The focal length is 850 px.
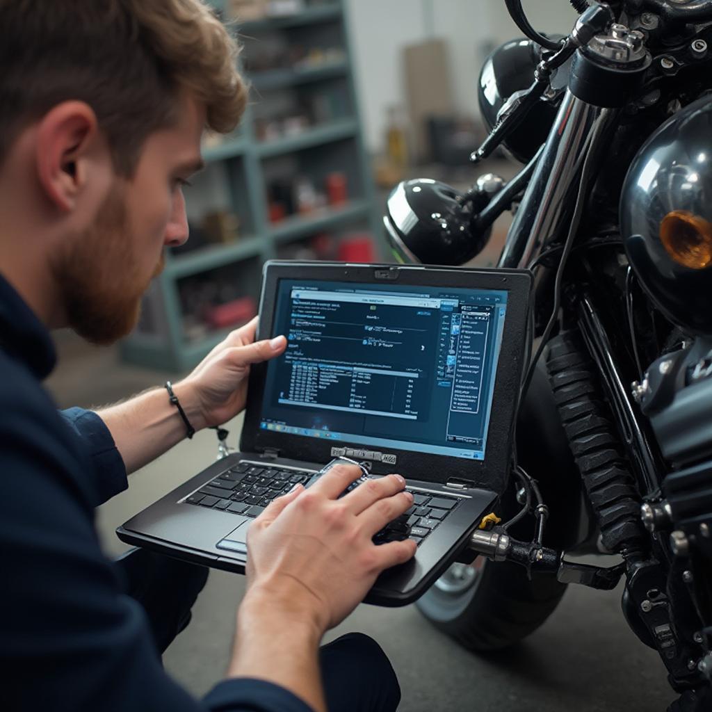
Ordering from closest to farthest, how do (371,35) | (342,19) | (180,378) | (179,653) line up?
(179,653)
(180,378)
(342,19)
(371,35)

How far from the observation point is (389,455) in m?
1.08

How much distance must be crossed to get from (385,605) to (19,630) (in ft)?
1.23

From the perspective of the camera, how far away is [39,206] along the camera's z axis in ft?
2.25

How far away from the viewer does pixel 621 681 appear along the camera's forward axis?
1407 mm

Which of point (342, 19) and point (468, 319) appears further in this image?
point (342, 19)

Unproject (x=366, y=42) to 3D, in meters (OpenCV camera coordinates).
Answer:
(0.07, -2.31, 6.25)

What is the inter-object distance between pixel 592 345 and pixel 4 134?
0.71m

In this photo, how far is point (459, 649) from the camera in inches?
60.9

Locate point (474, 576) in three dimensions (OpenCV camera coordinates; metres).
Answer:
(0.20, 0.38, 1.45)

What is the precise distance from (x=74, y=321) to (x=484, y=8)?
6.18 meters

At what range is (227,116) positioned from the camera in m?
0.88

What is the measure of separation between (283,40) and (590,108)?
3.72m

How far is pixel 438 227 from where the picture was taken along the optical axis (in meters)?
1.26

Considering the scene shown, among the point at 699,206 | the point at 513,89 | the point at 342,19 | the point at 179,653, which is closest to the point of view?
the point at 699,206

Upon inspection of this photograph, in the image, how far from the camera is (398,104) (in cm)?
643

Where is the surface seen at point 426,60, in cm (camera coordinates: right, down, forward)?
(53, -222, 639)

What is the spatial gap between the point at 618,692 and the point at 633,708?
0.05m

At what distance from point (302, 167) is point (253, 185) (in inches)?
32.2

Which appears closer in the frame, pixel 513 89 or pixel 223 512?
pixel 223 512

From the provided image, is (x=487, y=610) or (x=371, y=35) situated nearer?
(x=487, y=610)

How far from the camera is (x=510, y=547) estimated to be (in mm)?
954

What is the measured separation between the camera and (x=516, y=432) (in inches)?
45.7
